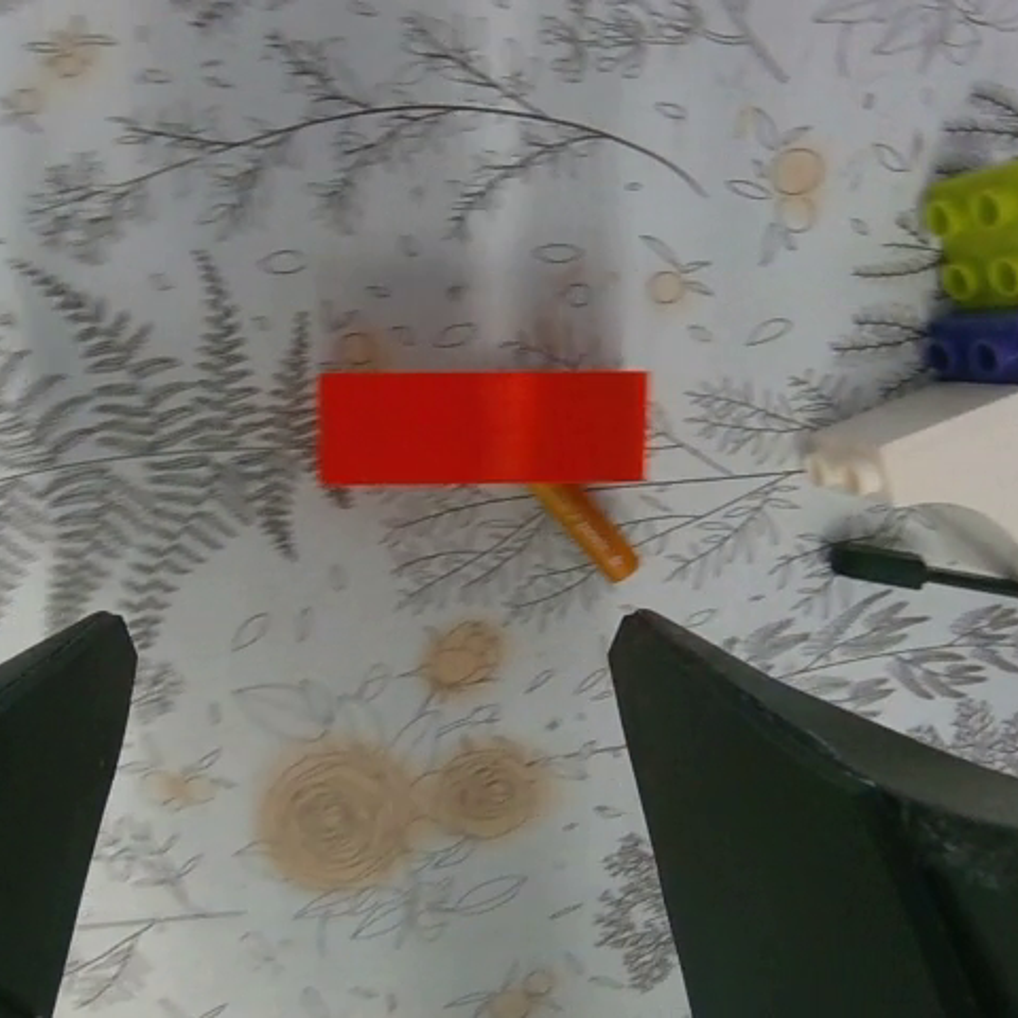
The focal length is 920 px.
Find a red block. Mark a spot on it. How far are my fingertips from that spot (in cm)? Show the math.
Where the fingertips would meet: at (370, 632), depth ≈ 14.9 cm
Red block: at (482, 425), depth ≈ 20.5 cm
Ahead = object depth - fingertip depth = 20.5 - 14.9 = 5.6 cm
Right of the fingertips ≈ 2.5 cm
Down from the fingertips ≈ -3.9 cm
Straight-line distance = √(ahead² + right² + down²) = √(5.6² + 2.5² + (-3.9)²) = 7.3 cm
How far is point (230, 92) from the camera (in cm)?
21.3
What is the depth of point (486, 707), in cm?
24.4
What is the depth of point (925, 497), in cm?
20.9
